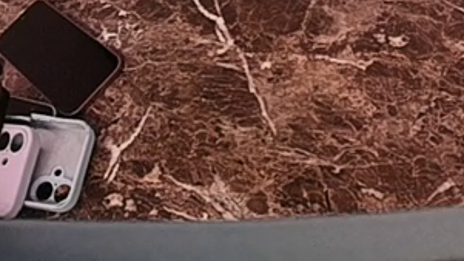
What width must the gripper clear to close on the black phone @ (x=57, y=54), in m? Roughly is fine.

0.07 m.

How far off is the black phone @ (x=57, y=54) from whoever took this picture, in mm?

469 mm.

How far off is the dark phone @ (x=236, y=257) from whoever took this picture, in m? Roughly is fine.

0.05 m.

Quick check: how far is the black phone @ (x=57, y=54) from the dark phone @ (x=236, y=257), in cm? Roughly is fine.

45 cm.

